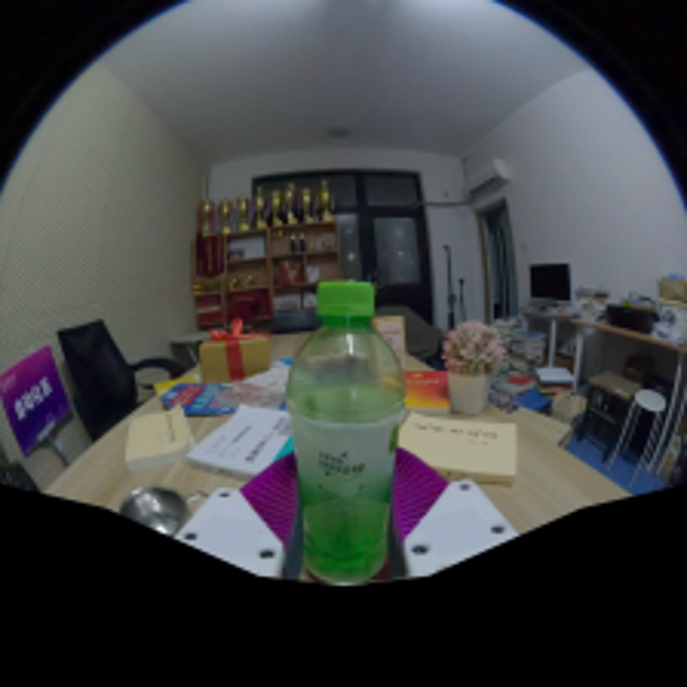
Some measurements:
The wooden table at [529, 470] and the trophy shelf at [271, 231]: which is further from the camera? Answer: the trophy shelf
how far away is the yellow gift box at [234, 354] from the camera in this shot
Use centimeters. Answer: about 60.1 cm
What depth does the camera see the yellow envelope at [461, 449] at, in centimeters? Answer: about 25.9 cm
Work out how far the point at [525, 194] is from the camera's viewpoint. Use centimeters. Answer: about 202.3 cm
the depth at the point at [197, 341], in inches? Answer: about 87.2 in
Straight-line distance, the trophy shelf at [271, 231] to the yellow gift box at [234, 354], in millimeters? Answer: about 2542 mm
